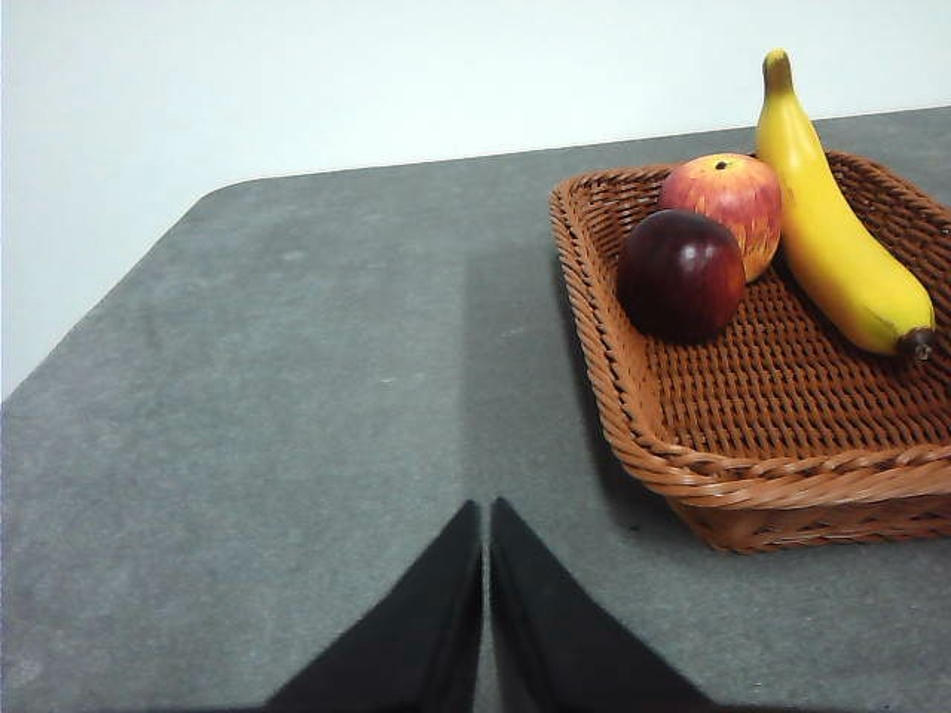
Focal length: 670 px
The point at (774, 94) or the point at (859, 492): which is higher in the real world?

the point at (774, 94)

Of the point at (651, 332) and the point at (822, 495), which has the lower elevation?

the point at (651, 332)

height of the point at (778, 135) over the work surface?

~9 centimeters

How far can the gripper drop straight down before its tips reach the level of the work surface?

~12 centimeters

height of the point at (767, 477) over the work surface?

~6 centimeters

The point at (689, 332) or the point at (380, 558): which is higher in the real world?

the point at (689, 332)

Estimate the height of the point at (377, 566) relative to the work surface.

~0 centimeters

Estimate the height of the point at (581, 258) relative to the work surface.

~6 centimeters

